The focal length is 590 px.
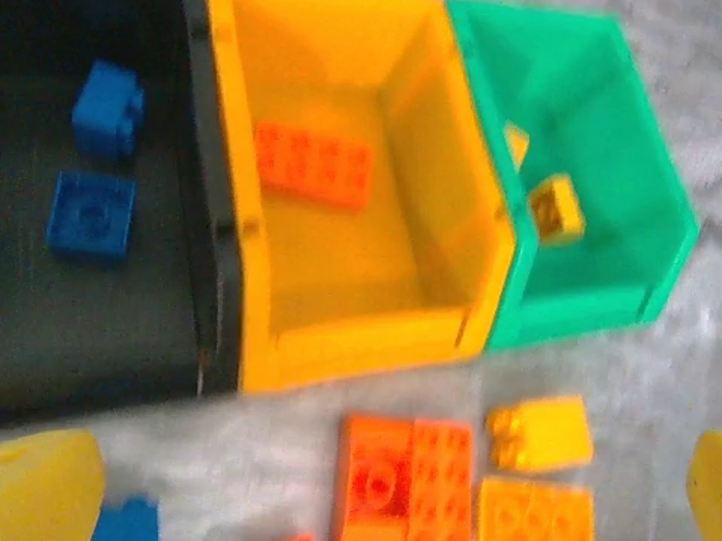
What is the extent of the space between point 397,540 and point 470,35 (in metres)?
0.246

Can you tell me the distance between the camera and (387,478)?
0.271 meters

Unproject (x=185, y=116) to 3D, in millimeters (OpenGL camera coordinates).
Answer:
(-78, 69, -265)

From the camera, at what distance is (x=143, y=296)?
0.278m

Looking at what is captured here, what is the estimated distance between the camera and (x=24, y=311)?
261mm

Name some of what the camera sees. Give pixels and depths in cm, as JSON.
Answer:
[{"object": "black bin", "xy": [33, 317], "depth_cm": 26.1}]

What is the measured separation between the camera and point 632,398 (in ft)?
1.167

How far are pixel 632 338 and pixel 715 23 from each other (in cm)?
34.4

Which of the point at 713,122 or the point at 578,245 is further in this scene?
the point at 713,122

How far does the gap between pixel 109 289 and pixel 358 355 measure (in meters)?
0.118

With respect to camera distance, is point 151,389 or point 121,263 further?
point 121,263

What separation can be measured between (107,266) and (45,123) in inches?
3.10

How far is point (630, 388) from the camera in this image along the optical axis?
358 mm

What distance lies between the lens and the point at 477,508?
296 mm

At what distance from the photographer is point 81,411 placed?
9.15 inches

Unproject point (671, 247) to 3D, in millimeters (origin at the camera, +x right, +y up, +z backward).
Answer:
(170, 13, -315)

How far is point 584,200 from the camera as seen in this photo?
1.210ft

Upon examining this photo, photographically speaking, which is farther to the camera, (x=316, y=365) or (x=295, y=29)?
(x=295, y=29)
